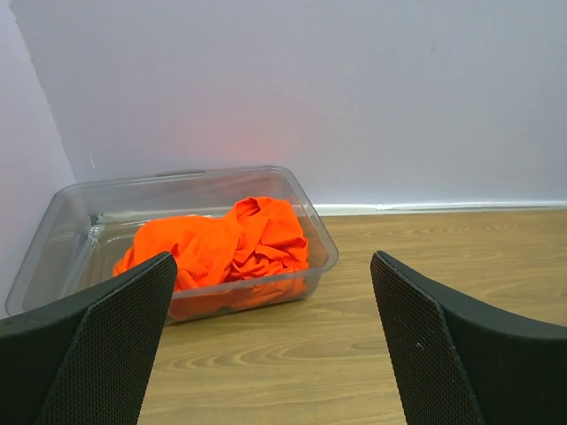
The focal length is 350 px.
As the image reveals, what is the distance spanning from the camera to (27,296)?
0.423 metres

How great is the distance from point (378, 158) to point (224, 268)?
0.403 metres

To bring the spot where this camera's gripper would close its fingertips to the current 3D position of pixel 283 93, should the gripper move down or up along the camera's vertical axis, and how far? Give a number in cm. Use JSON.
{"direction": "up", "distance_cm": 23.5}

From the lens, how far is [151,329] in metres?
0.124

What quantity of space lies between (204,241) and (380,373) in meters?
0.311

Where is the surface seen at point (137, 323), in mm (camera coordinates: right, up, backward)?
(-48, -35, -113)

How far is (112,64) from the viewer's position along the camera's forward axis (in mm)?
550

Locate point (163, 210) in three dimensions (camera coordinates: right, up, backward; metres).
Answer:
(-0.248, 0.015, -0.699)

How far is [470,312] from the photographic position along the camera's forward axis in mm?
82

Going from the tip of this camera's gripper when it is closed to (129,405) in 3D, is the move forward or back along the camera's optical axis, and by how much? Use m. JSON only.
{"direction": "back", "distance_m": 0.043}

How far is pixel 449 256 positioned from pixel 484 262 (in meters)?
0.062

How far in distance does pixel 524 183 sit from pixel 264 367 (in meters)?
0.729

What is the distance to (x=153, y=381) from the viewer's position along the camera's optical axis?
1.391ft

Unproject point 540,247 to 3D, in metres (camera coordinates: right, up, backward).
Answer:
(0.504, -0.059, -0.678)

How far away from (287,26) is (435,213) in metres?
0.485

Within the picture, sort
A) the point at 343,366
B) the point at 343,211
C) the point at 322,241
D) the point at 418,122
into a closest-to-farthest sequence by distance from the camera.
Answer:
1. the point at 343,366
2. the point at 322,241
3. the point at 418,122
4. the point at 343,211

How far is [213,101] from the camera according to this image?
60.4 centimetres

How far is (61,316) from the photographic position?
79mm

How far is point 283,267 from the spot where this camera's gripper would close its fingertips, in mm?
423

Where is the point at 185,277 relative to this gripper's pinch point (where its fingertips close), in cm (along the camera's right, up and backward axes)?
(-12.8, -6.4, -31.3)

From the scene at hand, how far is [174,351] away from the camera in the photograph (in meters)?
0.457

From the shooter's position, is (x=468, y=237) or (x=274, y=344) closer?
(x=274, y=344)

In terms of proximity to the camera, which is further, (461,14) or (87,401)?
(461,14)

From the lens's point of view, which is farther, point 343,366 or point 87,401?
point 343,366

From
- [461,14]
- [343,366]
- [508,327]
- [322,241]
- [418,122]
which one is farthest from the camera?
[418,122]

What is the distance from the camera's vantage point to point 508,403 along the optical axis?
0.062 metres

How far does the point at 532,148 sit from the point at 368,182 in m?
0.361
